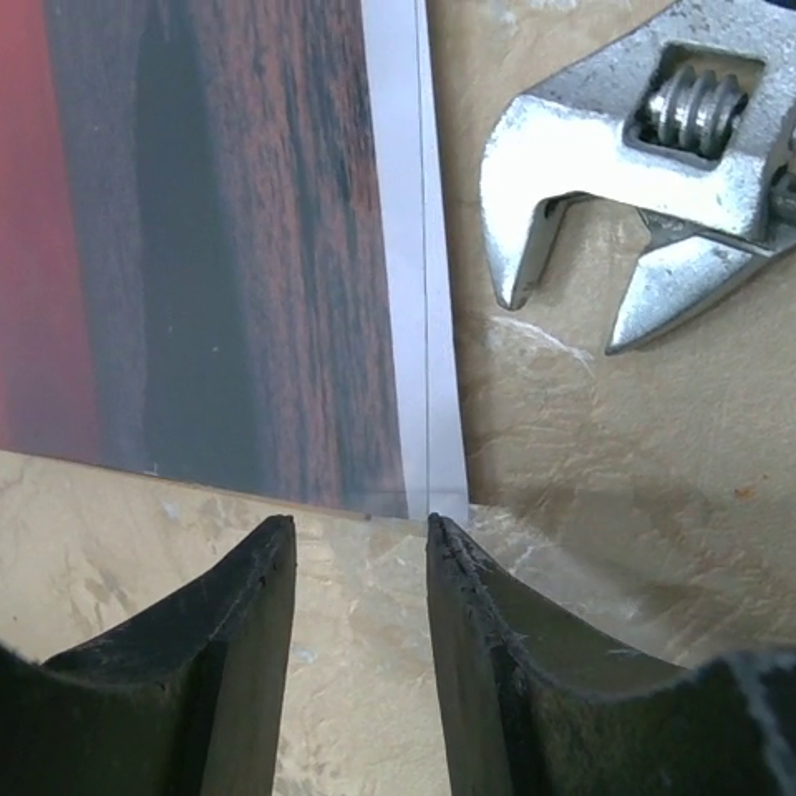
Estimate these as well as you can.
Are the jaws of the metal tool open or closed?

open

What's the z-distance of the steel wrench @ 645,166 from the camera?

Roughly 4 inches

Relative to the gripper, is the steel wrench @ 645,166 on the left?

No

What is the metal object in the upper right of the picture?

an adjustable wrench

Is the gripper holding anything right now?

No, there is nothing between its fingers.

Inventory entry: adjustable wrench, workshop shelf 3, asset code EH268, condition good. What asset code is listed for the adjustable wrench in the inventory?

EH268

